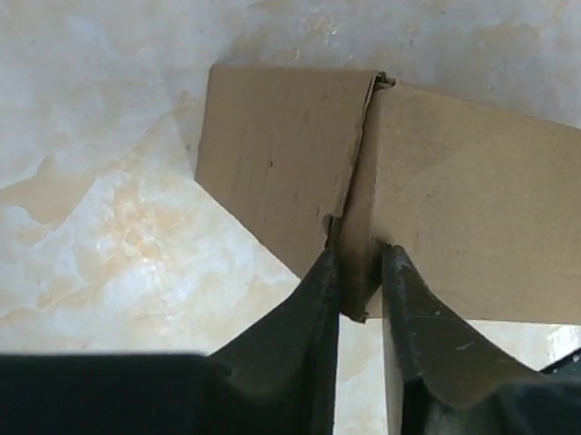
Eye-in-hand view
Relative to the gripper, the paper box seen at (563, 226) is on the right.
The distance from the camera to the paper box seen at (563, 226) is 17.8 centimeters.
